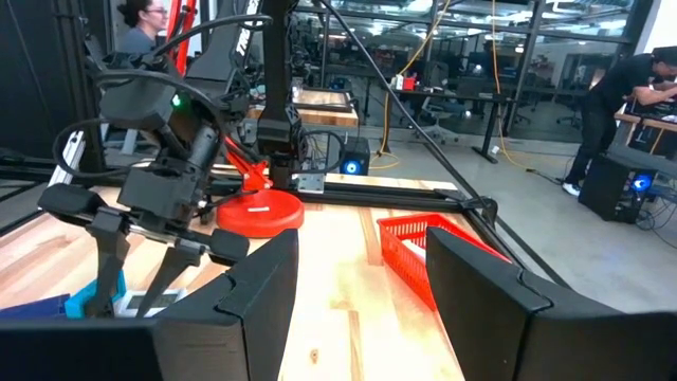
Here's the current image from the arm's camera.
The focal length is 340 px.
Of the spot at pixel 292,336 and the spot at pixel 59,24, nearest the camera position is the spot at pixel 292,336.
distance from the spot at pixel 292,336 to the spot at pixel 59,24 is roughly 627 mm
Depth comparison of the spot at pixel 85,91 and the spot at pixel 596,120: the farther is the spot at pixel 596,120.
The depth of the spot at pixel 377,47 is 4089 mm.
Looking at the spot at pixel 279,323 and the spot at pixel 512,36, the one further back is the spot at pixel 512,36.
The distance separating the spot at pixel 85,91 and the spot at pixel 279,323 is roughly 699 mm.
